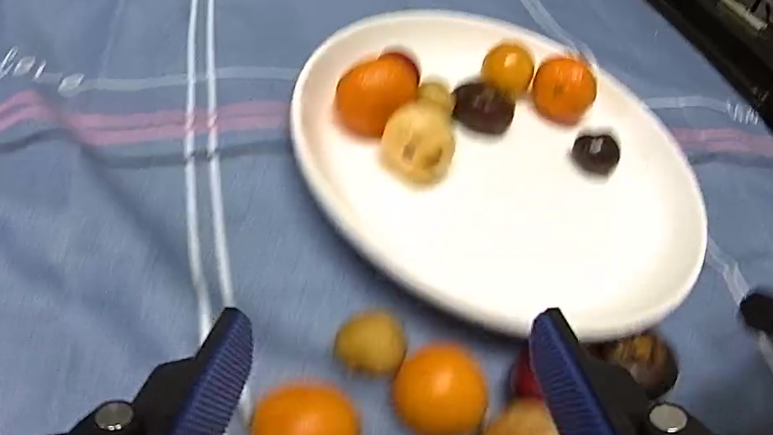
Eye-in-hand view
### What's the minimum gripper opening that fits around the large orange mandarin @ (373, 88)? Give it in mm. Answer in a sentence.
The physical width of the large orange mandarin @ (373, 88) comes out to 33 mm.

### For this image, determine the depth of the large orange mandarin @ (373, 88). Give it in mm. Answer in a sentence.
From the viewpoint of this photo, the large orange mandarin @ (373, 88) is 269 mm away.

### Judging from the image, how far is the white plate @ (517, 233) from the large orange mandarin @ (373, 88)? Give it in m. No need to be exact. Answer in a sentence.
The direct distance between the white plate @ (517, 233) and the large orange mandarin @ (373, 88) works out to 0.11 m.

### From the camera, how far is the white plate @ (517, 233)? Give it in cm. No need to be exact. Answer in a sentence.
Along the camera's viewing axis, the white plate @ (517, 233) is 27 cm out.

